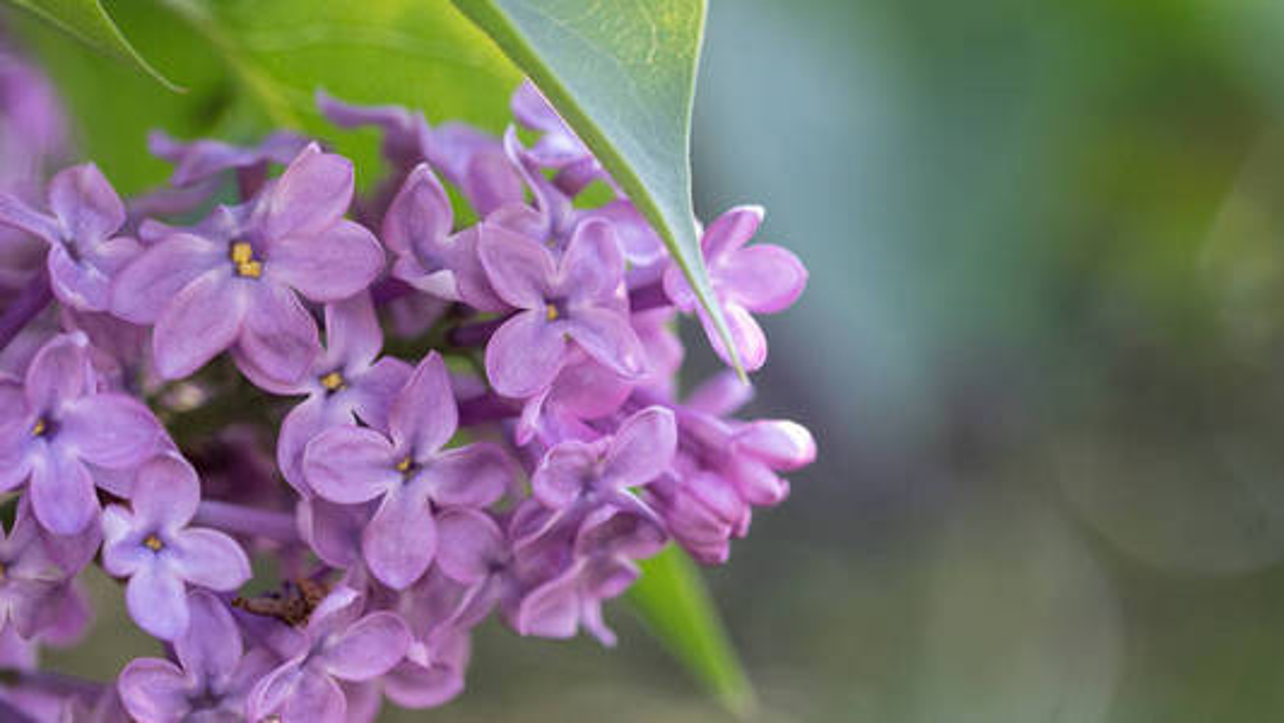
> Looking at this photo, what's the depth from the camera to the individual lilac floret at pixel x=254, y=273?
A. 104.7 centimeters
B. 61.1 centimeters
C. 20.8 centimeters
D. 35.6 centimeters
C
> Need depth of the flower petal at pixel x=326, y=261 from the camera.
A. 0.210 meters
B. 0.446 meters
A
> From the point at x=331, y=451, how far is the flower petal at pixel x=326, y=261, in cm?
1.3 centimeters
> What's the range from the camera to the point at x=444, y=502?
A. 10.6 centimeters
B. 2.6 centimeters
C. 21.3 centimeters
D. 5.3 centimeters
C
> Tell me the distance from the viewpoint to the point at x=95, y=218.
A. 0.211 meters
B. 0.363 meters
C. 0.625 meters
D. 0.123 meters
A
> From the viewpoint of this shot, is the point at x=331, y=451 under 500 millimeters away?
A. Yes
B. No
A
